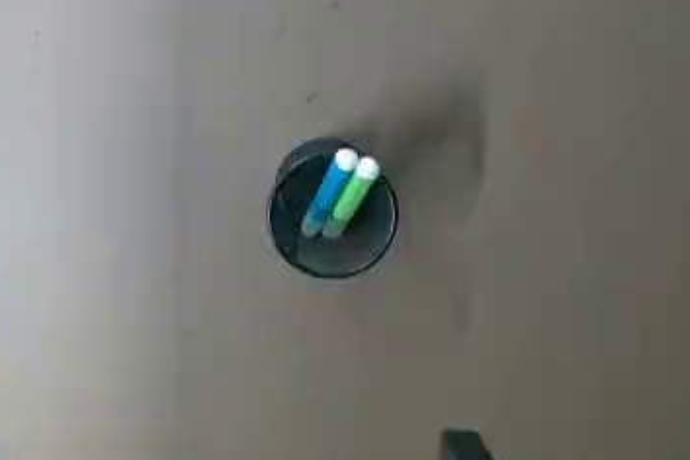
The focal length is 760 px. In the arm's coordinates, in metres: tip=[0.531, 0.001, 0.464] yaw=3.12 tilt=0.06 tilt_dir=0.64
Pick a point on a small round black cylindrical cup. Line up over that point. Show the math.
Small round black cylindrical cup: at (305, 247)
Where the gripper would land: (281, 152)
Offset right in the picture ≈ 0.019 m
Offset up in the picture ≈ -0.068 m
Picture right, in the arm's axes = (cos(yaw), sin(yaw)) = (cos(3.12), sin(3.12)) = (-1.000, 0.022)
Picture up, in the arm's axes = (-sin(yaw), cos(yaw)) = (-0.022, -1.000)
Move = offset right × picture right + offset up × picture up = 0.019 × (-1.000, 0.022) + (-0.068) × (-0.022, -1.000) = (-0.018, 0.068) m
Target = tip + move = (0.531, 0.001) + (-0.018, 0.068) = (0.513, 0.069) m
Length of the move = √((-0.018)² + 0.068²) = 0.070 m
Already lined up (within 0.02 m)? 0.070 ≥ 0.02, so no
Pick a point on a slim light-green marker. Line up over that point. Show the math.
Slim light-green marker: at (348, 200)
Where the gripper would land: (281, 152)
Offset right in the picture ≈ 0.049 m
Offset up in the picture ≈ -0.023 m
Picture right, in the arm's axes = (cos(yaw), sin(yaw)) = (cos(3.12), sin(3.12)) = (-1.000, 0.022)
Picture up, in the arm's axes = (-sin(yaw), cos(yaw)) = (-0.022, -1.000)
Move = offset right × picture right + offset up × picture up = 0.049 × (-1.000, 0.022) + (-0.023) × (-0.022, -1.000) = (-0.048, 0.024) m
Target = tip + move = (0.531, 0.001) + (-0.048, 0.024) = (0.483, 0.025) m
Length of the move = √((-0.048)² + 0.024²) = 0.054 m
Already lined up (within 0.02 m)? 0.054 ≥ 0.02, so no
